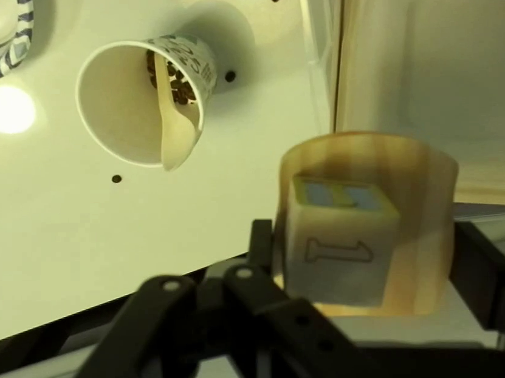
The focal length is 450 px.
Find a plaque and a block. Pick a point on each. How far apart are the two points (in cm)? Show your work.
Plaque: at (423, 240), depth ~ 15.9 cm
Block: at (338, 253), depth ~ 13.9 cm
Offset across the image ~ 3.3 cm
Depth offset = 15.9 - 13.9 = 2.0 cm
Total distance = sqrt(offset across the image**2 + depth offset**2) = sqrt(3.3**2 + 2.0**2) = 3.9 cm
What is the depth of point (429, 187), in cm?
15.7
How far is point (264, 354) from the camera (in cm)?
10.0
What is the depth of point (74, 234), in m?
0.515
